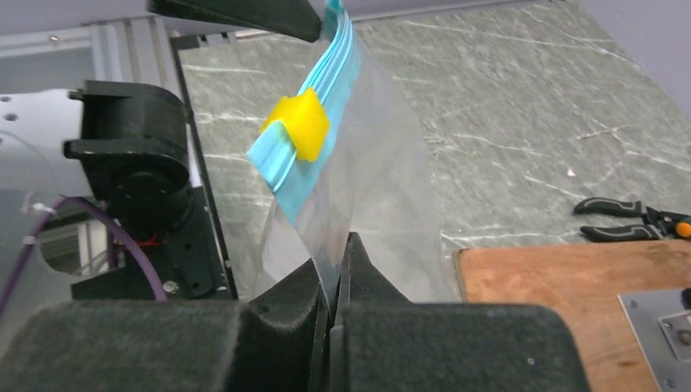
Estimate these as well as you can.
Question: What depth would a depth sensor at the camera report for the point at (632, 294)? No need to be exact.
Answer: 395mm

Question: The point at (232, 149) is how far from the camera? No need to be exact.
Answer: 440mm

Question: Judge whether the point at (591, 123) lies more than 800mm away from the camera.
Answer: No

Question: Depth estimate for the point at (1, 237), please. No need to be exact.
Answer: 357mm

